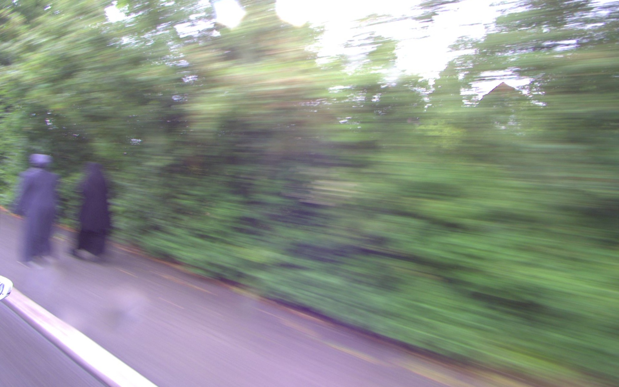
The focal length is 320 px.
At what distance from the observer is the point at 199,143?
4968 mm

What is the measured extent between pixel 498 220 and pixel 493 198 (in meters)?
0.32

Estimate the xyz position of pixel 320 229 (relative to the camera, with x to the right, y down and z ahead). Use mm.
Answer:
(139, 374, 4623)

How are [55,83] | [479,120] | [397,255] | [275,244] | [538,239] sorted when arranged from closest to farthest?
[479,120]
[538,239]
[397,255]
[275,244]
[55,83]

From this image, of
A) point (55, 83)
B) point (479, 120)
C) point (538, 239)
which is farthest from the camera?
point (55, 83)

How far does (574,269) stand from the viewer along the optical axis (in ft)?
10.2

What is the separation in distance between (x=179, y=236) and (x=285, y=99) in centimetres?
341

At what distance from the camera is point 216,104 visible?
12.5 ft

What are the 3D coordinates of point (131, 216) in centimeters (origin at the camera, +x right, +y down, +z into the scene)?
(-351, 27, 624)

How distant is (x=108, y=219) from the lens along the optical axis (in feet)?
16.9

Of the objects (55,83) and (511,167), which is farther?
(55,83)

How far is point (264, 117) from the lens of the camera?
3.32m

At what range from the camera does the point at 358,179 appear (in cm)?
324

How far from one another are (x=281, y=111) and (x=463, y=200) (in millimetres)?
2120

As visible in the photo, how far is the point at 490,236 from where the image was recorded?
9.23ft

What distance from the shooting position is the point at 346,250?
381 centimetres

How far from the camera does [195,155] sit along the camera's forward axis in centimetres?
500

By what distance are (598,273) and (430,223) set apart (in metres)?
1.61

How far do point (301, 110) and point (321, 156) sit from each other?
1.01 metres

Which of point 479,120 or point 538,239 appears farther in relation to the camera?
point 538,239

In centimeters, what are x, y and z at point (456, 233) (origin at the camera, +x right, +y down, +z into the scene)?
(162, 34, 353)

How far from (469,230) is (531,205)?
645mm

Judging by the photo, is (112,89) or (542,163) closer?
(542,163)
